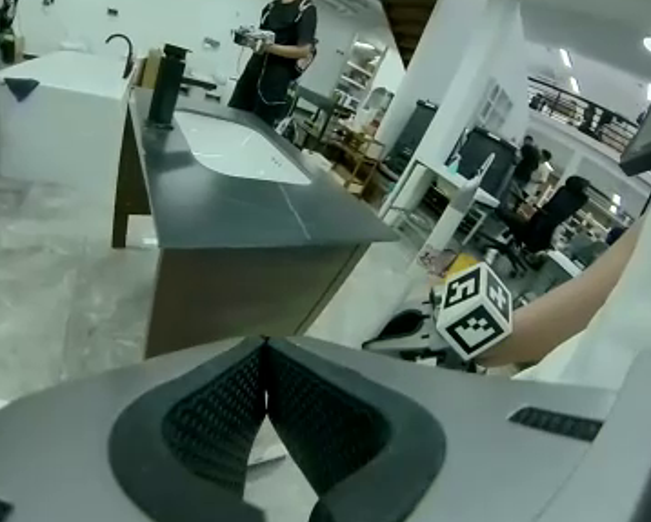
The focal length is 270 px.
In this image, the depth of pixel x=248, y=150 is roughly 25.1 in.
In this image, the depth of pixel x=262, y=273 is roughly 19.1 in.
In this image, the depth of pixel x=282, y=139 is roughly 33.2 in.
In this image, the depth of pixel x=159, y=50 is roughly 105.6 in.
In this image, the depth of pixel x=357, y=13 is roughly 153.3 in.
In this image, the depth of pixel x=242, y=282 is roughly 18.5 in.
